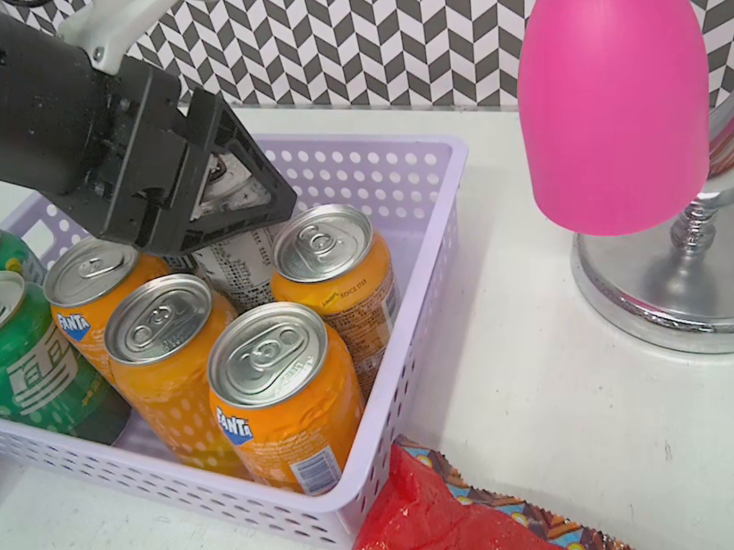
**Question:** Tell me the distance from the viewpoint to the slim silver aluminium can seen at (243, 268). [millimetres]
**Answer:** 304mm.

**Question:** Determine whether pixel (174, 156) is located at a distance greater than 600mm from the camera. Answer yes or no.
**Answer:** no

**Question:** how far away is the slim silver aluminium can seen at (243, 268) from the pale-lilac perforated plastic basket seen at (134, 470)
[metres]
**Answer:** It's about 0.111m.

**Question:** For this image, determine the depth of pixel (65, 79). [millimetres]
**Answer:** About 209mm.

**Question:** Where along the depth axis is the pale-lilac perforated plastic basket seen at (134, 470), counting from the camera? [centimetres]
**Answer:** Roughly 27.2cm.

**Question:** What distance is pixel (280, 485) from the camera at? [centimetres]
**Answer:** Its depth is about 25.4cm.

